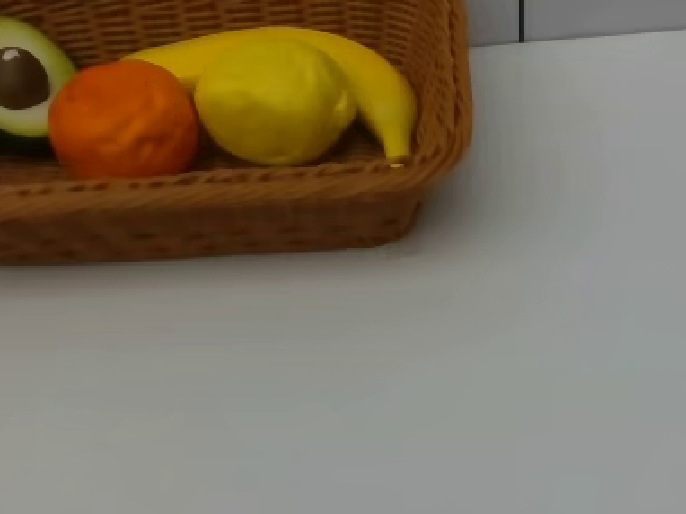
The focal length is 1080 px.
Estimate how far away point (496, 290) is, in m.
0.528
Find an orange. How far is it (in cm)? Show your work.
Location: (123, 119)
Edges: (49, 118), (196, 118)
Span in pixels = 196 - 49 = 147 px
True span ≈ 7.3 cm
Depth = focal length · true span / span in pixels = 1080 · 7.3 / 147 = 53.6 cm
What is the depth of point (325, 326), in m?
0.521
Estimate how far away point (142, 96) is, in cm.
54.5
